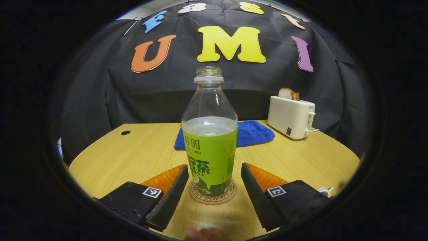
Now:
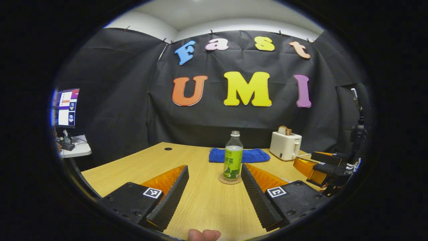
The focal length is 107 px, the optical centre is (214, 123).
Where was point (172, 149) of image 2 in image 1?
[130, 132]
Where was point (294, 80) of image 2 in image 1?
[291, 40]
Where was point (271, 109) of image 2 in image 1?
[265, 67]
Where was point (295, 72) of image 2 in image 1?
[292, 34]
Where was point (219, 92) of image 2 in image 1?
[191, 48]
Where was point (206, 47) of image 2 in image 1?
[179, 11]
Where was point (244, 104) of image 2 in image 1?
[227, 59]
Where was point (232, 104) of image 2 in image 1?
[209, 60]
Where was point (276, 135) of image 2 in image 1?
[279, 100]
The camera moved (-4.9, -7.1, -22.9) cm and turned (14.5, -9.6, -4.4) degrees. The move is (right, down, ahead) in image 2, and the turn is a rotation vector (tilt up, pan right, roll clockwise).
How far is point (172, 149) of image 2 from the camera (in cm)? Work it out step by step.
In image 1: (130, 132)
Lens distortion: too large to triangulate
Depth ≈ 65.1 cm
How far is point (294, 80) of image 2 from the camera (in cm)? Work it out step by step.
In image 1: (291, 40)
Lens distortion: too large to triangulate
Depth ≈ 60.6 cm
